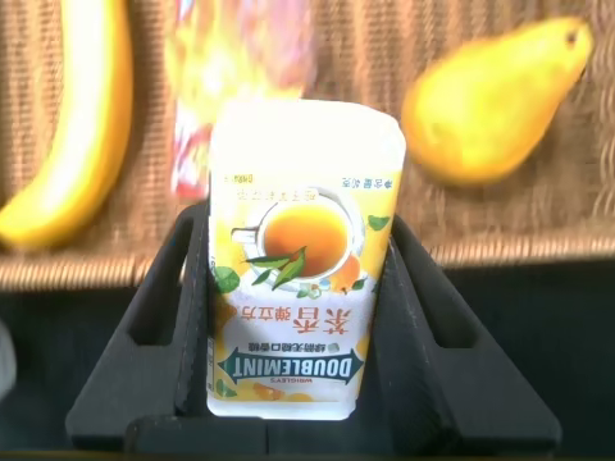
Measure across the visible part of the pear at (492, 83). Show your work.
Real span ≈ 5.6 cm
Edges: (457, 48), (543, 134)
Span in the image = √((543 - 457)² + (134 - 48)²) = 122 px
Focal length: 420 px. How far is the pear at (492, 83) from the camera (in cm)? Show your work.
Depth = focal length · real span / span in the image = 420 · 5.6 / 122 = 19.3 cm
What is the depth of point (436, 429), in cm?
6.6
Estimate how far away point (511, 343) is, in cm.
24.6
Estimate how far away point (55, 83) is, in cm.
26.2
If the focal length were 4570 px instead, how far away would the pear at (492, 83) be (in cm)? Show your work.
Depth = focal length · real span / span in the image = 4570 · 5.6 / 122 = 209.8 cm
